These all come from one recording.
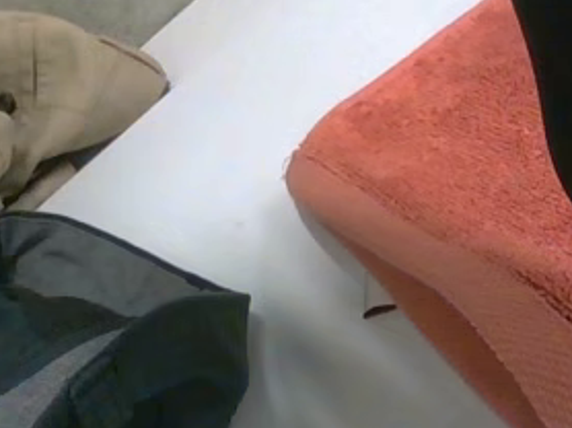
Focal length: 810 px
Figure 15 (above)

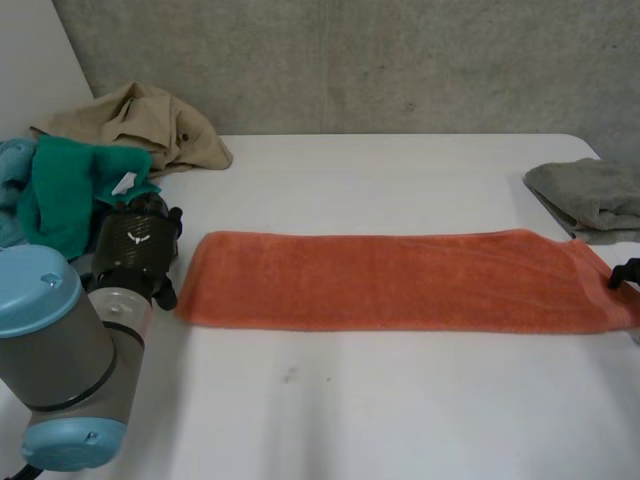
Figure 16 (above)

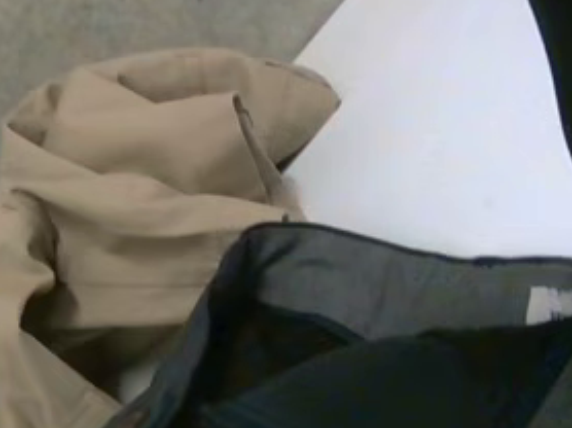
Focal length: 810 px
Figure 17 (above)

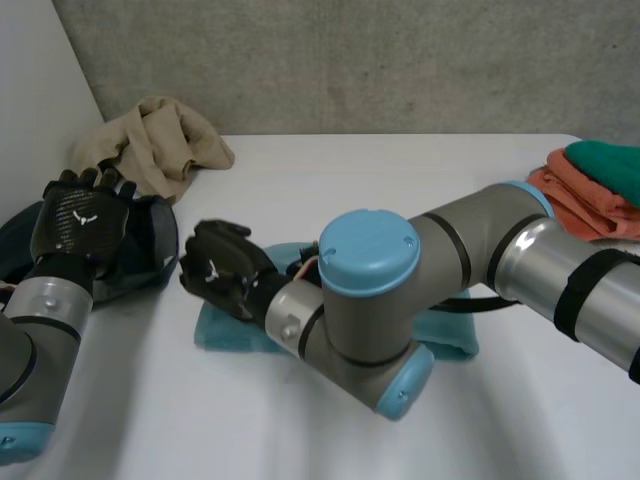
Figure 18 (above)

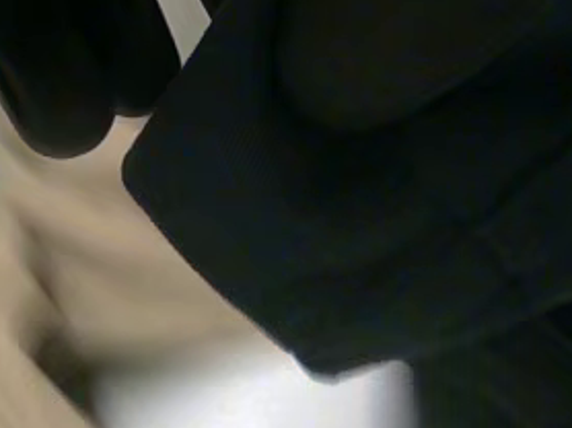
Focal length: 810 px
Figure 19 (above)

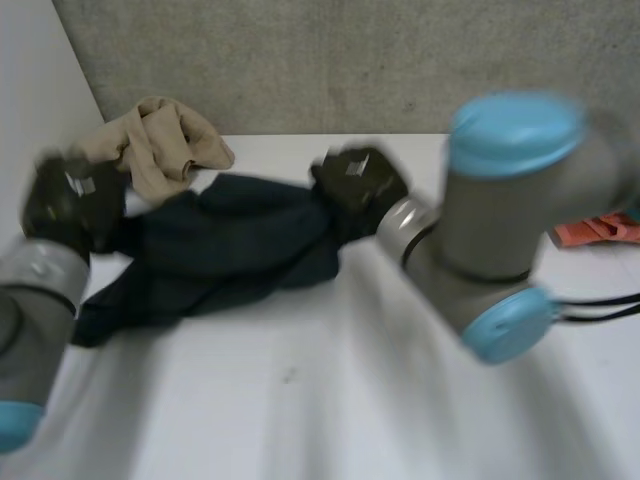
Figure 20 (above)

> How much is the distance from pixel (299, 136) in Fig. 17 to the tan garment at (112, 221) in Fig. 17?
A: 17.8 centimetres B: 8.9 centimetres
A: 17.8 centimetres
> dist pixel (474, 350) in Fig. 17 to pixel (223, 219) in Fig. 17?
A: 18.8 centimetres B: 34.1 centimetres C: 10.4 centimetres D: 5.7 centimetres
A: 18.8 centimetres
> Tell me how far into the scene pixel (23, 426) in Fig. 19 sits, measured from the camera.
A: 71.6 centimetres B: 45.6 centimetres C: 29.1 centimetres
B: 45.6 centimetres
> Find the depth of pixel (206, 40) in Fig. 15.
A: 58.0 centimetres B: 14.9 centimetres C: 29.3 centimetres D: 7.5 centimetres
A: 58.0 centimetres
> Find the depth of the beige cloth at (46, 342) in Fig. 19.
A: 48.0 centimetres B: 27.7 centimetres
A: 48.0 centimetres
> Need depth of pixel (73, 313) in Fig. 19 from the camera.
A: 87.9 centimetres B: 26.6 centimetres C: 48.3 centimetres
C: 48.3 centimetres
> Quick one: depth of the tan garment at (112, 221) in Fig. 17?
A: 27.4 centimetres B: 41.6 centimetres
B: 41.6 centimetres
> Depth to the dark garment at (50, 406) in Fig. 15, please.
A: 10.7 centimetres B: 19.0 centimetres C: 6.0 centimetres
B: 19.0 centimetres
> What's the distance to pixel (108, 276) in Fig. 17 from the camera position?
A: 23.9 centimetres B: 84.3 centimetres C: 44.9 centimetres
C: 44.9 centimetres
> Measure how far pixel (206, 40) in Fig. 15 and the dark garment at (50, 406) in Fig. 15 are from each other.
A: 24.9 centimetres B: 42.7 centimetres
B: 42.7 centimetres
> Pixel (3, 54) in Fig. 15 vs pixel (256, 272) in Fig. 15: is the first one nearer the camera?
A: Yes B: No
B: No
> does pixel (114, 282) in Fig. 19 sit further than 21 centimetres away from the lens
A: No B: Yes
B: Yes
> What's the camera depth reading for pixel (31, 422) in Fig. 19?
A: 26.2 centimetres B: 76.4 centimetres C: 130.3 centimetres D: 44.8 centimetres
D: 44.8 centimetres
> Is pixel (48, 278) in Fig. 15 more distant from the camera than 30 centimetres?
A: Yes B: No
A: Yes
